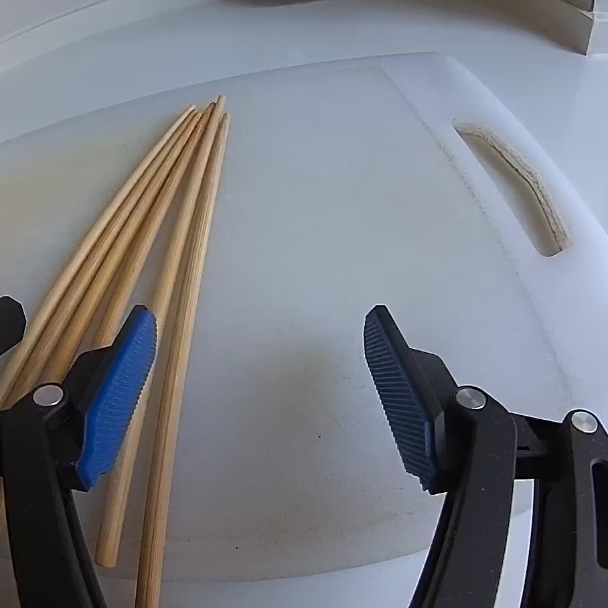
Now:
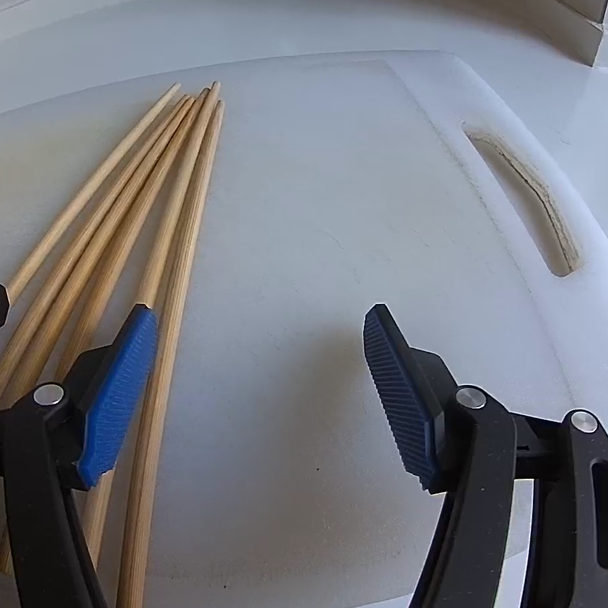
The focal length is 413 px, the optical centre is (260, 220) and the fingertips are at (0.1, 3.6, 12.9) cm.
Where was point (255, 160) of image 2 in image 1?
[259, 167]
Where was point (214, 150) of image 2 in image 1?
[221, 160]
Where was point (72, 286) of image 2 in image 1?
[93, 294]
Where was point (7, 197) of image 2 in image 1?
[33, 212]
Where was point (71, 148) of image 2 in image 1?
[91, 165]
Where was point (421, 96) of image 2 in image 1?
[413, 97]
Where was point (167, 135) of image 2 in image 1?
[178, 148]
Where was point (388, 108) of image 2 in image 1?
[381, 112]
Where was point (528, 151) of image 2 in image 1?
[519, 142]
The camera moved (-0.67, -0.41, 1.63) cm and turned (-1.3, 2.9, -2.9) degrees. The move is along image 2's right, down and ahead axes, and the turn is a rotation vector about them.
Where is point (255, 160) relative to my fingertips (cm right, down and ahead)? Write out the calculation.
Same point in image 1: (259, 167)
Lens distortion: small
Without the rotation = (259, 167) rotated by (1.3, -2.9, 2.9) degrees = (241, 157)
Disparity in x = 241 - 255 = -14 px
Pixels from centre = 241 - 260 = -19 px
Depth = (focal length · move right - pixels from centre · move ahead) / disparity = (413 · (-0.67) - (-19) · 1.63) / (-14) = (-276.71 - (-30.97)) / (-14) = -245.74 / (-14) = 17.6 cm
Right of the camera = (x - centre x) · depth / focal length = (255 - 260) · 17.6 / 413 = -0.2 cm
Down from the camera = (y - centre y) · depth / focal length = (160 - 220) · 17.6 / 413 = -2.6 cm
Offset = (right, down, depth) - fingertips = (-0.2, -2.6, 17.6) - (0.1, 3.6, 12.9) = (-0.3, -6.2, 4.7) cm
If I closed now, would that point be between the fingertips? no
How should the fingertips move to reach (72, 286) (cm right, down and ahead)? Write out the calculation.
Same point in image 1: (93, 294)
Lens distortion: too large to triangulate
Depth by eye ≈ 13.7 cm
Right of the camera ≈ -6.8 cm
Down from the camera ≈ 2.4 cm
Offset = (right, down, depth) - fingertips = (-6.8, 2.4, 13.7) - (0.1, 3.6, 12.9) = (-6.9, -1.2, 0.8) cm
If I closed now, would that point be between the fingertips? no
